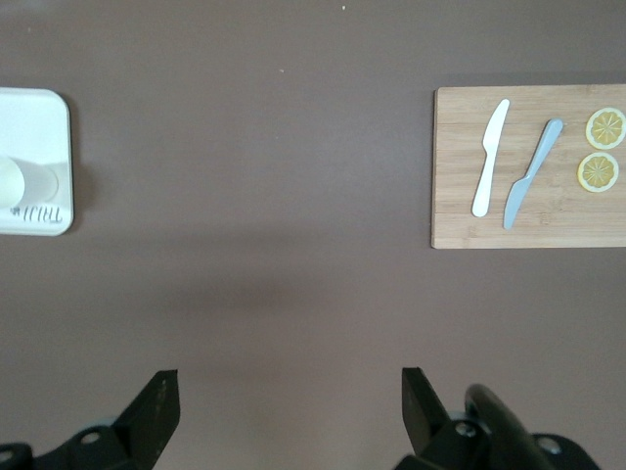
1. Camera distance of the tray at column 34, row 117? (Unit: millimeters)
575
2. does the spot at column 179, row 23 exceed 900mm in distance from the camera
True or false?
false
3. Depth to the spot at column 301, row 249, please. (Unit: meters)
0.599
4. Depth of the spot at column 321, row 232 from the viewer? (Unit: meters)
0.595
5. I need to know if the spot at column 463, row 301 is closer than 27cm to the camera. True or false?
false
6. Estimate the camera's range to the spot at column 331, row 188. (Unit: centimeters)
58.6
